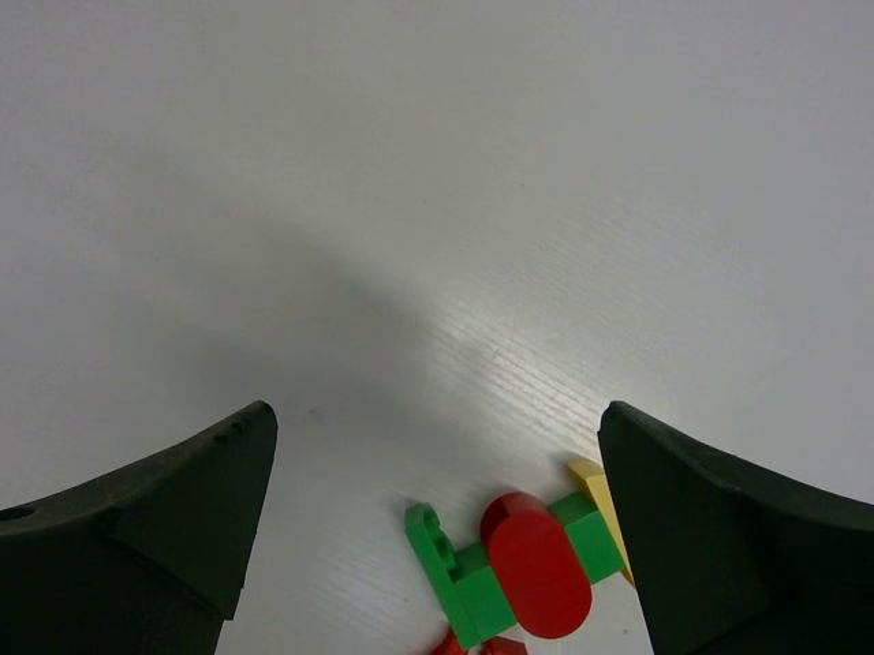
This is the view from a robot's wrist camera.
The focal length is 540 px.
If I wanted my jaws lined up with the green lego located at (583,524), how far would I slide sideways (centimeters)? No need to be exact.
right by 7 centimeters

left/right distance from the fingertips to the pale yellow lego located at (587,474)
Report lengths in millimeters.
right by 72 millimeters

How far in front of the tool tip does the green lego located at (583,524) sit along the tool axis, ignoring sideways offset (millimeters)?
17 millimeters

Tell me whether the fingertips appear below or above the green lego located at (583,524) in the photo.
above

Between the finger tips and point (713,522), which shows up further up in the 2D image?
the finger tips

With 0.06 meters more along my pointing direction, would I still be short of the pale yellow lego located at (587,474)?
no

